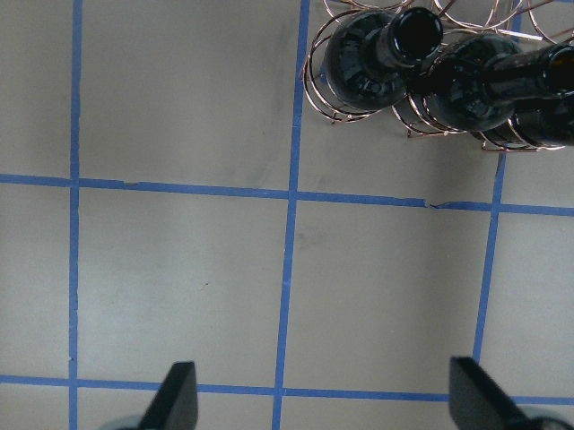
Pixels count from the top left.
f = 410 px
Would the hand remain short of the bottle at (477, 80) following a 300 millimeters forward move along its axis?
No.
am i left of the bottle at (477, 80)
Yes.
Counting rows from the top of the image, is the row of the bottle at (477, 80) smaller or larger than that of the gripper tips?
Smaller.
